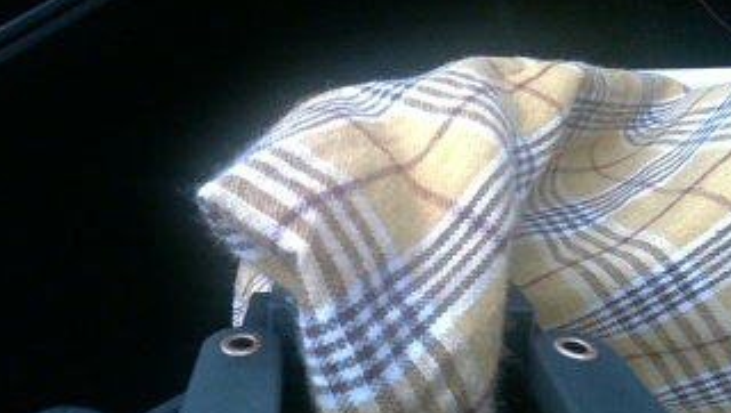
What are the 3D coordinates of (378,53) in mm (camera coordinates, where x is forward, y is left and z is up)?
(1016, -22, 307)

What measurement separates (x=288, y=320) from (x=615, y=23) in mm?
1545

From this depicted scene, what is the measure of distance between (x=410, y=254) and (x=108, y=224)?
83.7 cm

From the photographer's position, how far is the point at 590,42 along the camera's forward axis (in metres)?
1.349

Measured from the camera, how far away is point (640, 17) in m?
1.388

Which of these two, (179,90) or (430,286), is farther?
(179,90)

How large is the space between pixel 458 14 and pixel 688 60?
67.6cm

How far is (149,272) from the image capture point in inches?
32.71

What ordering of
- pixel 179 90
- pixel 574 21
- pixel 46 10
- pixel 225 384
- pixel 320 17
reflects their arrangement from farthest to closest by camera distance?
pixel 574 21
pixel 320 17
pixel 179 90
pixel 46 10
pixel 225 384

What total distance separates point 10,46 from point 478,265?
2.647 ft

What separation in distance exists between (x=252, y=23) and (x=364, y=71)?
250 millimetres

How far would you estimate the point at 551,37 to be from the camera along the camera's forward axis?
1.271 metres

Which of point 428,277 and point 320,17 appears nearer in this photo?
point 428,277

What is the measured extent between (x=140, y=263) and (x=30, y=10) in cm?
41.3

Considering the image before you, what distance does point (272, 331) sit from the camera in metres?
0.076

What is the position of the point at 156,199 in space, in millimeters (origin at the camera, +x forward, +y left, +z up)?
(822, 358, 12)

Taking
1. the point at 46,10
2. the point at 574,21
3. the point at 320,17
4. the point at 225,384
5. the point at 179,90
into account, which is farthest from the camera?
the point at 574,21

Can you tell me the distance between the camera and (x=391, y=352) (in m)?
0.068

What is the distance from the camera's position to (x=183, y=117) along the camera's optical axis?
820mm

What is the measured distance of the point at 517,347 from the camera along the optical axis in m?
0.078

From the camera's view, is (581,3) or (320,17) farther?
(581,3)

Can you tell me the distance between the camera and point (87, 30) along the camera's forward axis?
0.708 metres

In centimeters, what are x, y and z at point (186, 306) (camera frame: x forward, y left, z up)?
(86.3, 32.4, -18.1)
